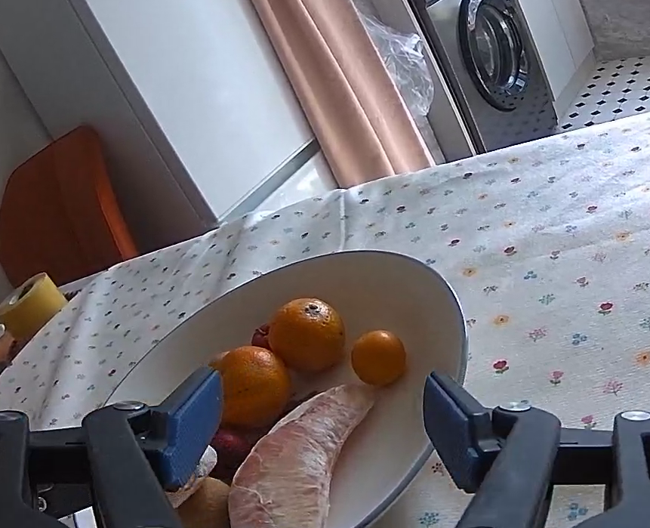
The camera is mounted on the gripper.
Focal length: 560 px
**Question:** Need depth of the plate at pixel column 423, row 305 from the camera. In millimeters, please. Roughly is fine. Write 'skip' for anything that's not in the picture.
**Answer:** about 249 millimeters

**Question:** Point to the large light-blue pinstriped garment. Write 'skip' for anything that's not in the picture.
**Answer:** skip

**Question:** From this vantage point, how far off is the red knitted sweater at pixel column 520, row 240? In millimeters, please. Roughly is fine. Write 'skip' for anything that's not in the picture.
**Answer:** skip

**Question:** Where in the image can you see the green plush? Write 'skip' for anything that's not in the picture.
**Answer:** skip

